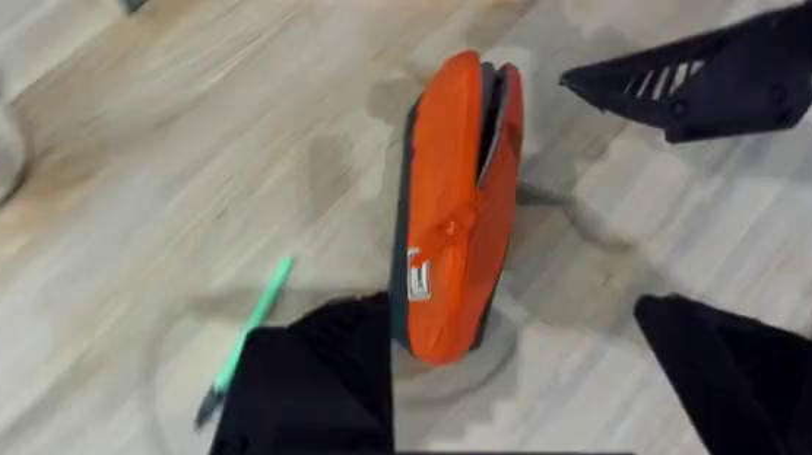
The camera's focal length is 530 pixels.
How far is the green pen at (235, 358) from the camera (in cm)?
38.7
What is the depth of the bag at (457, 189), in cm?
37.6
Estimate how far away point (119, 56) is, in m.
0.422
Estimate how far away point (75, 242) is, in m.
0.397
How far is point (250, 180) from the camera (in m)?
0.423
